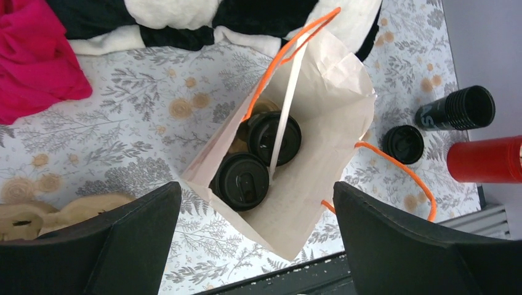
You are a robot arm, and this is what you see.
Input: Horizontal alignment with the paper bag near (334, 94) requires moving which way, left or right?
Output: right
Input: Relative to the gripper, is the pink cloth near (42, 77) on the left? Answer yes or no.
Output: yes
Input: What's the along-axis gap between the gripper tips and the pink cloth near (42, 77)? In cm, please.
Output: 23.6 cm
